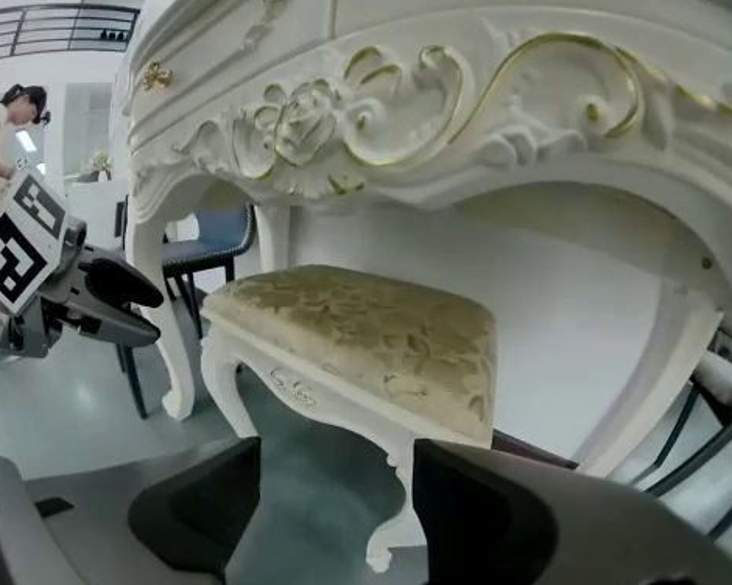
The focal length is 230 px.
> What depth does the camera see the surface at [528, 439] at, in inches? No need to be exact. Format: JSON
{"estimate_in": 16}
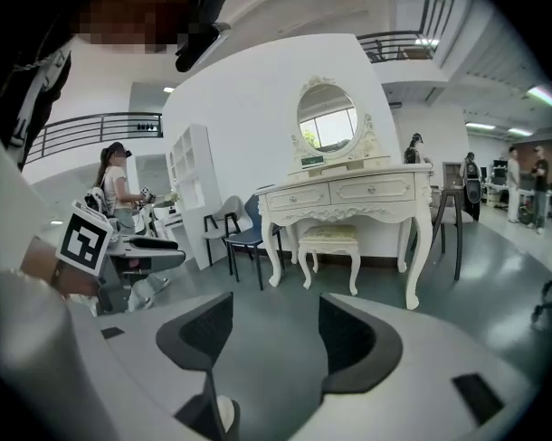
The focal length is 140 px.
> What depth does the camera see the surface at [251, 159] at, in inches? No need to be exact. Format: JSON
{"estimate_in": 50}
